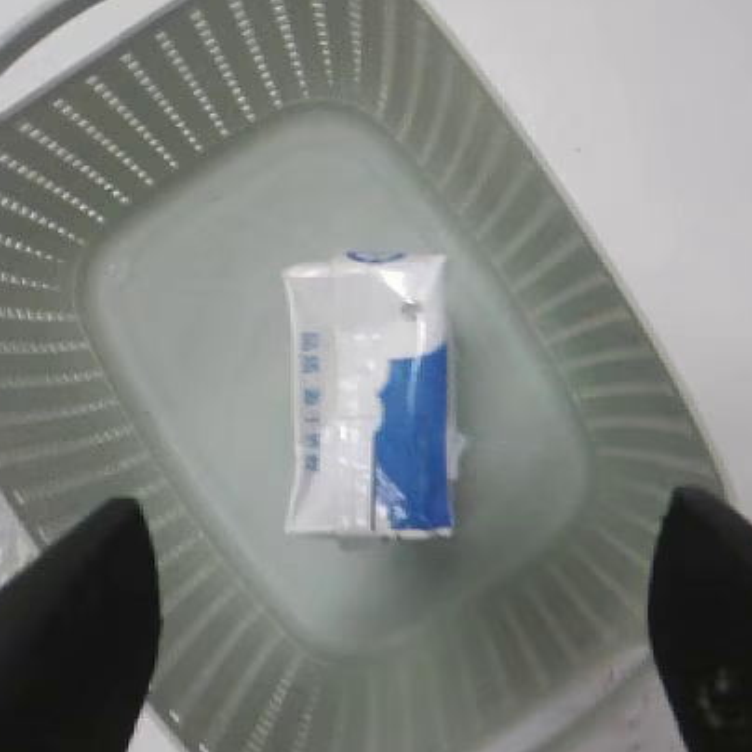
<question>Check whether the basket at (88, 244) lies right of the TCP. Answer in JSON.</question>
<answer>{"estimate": false}</answer>
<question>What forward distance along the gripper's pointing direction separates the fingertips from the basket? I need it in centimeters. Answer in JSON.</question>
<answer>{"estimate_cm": 21.4}</answer>
